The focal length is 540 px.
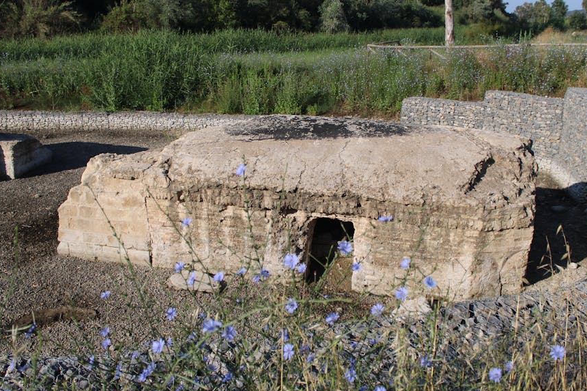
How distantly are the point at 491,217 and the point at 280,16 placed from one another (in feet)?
81.2

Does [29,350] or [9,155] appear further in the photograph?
[9,155]

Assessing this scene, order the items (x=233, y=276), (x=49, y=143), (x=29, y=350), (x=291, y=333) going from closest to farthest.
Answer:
(x=291, y=333) → (x=233, y=276) → (x=29, y=350) → (x=49, y=143)

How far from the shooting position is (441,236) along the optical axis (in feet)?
15.8

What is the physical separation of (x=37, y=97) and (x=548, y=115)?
434 inches

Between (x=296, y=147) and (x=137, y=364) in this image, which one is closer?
(x=137, y=364)

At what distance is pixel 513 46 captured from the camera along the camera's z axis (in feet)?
36.9

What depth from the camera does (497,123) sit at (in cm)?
929

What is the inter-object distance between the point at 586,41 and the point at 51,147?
14.0 m

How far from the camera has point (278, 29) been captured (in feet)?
84.6

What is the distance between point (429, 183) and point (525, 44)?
814 cm

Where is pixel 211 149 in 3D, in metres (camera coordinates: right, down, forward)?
(-0.84, -0.48, 5.60)

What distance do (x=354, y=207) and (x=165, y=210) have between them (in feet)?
6.07

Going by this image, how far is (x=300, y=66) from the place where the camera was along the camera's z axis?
13513mm

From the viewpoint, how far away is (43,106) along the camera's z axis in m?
12.6

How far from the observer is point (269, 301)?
2.24m

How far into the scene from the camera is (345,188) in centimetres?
490

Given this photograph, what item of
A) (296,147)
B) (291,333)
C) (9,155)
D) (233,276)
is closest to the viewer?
(291,333)

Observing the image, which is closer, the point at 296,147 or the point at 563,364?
the point at 563,364

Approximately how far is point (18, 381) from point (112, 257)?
117 inches

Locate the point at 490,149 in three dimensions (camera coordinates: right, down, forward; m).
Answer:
(2.03, -0.48, 5.48)

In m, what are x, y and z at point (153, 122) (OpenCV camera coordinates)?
(-2.98, -1.56, 11.58)

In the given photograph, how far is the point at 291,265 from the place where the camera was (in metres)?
2.21
